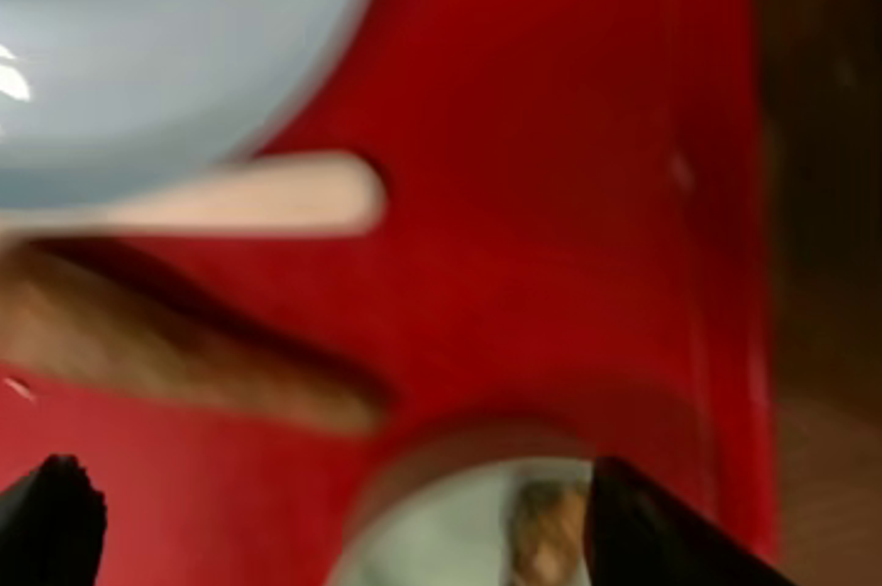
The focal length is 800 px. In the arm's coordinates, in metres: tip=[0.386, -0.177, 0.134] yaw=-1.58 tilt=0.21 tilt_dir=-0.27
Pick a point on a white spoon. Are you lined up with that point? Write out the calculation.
White spoon: pixel (289, 196)
Where the gripper would land: (314, 212)
Offset right in the image ≈ -0.007 m
Offset up in the image ≈ 0.005 m
Image right, in the arm's axes = (cos(yaw), sin(yaw)) = (cos(-1.58), sin(-1.58)) = (-0.009, -1.000)
Image up, in the arm's axes = (-sin(yaw), cos(yaw)) = (1.000, -0.009)
Move = offset right × image right + offset up × image up = -0.007 × (-0.009, -1.000) + 0.005 × (1.000, -0.009) = (0.005, 0.007) m
Goal = tip + move = (0.386, -0.177) + (0.005, 0.007) = (0.391, -0.170) m
Distance to move = √(0.005² + 0.007²) = 0.009 m
Lined up (within 0.02 m)? 0.009 < 0.02, so yes
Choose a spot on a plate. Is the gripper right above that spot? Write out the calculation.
Plate: pixel (62, 76)
Where the gripper would land: (314, 212)
Offset right in the image ≈ -0.068 m
Offset up in the image ≈ 0.038 m
Image right, in the arm's axes = (cos(yaw), sin(yaw)) = (cos(-1.58), sin(-1.58)) = (-0.009, -1.000)
Image up, in the arm's axes = (-sin(yaw), cos(yaw)) = (1.000, -0.009)
Move = offset right × image right + offset up × image up = -0.068 × (-0.009, -1.000) + 0.038 × (1.000, -0.009) = (0.039, 0.068) m
Goal = tip + move = (0.386, -0.177) + (0.039, 0.068) = (0.425, -0.109) m
Distance to move = √(0.039² + 0.068²) = 0.078 m
Lined up (within 0.02 m)? 0.078 ≥ 0.02, so no
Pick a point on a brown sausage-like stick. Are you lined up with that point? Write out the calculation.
Brown sausage-like stick: pixel (57, 321)
Where the gripper would land: (314, 212)
Offset right in the image ≈ -0.068 m
Offset up in the image ≈ -0.024 m
Image right, in the arm's axes = (cos(yaw), sin(yaw)) = (cos(-1.58), sin(-1.58)) = (-0.009, -1.000)
Image up, in the arm's axes = (-sin(yaw), cos(yaw)) = (1.000, -0.009)
Move = offset right × image right + offset up × image up = -0.068 × (-0.009, -1.000) + (-0.024) × (1.000, -0.009) = (-0.023, 0.068) m
Goal = tip + move = (0.386, -0.177) + (-0.023, 0.068) = (0.363, -0.109) m
Distance to move = √((-0.023)² + 0.068²) = 0.072 m
Lined up (within 0.02 m)? 0.072 ≥ 0.02, so no
